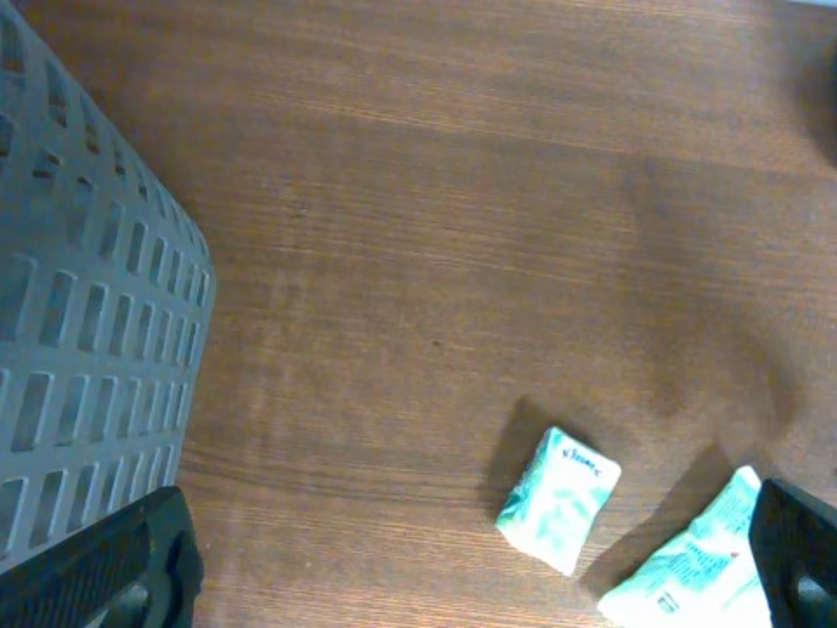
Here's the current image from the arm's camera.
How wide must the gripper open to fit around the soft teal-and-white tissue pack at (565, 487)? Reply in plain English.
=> Somewhere near 5.0 centimetres.
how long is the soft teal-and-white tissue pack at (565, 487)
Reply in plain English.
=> Looks like 7.7 centimetres.
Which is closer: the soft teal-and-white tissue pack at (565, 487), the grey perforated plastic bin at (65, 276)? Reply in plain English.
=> That would be the grey perforated plastic bin.
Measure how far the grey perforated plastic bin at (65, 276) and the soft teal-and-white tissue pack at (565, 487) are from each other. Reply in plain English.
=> Estimated: 28.4 centimetres.
